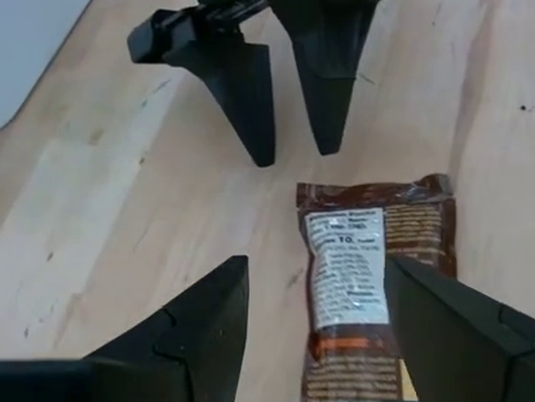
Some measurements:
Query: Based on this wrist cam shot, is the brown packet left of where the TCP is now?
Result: No.
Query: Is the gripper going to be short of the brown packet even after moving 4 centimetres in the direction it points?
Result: Yes.
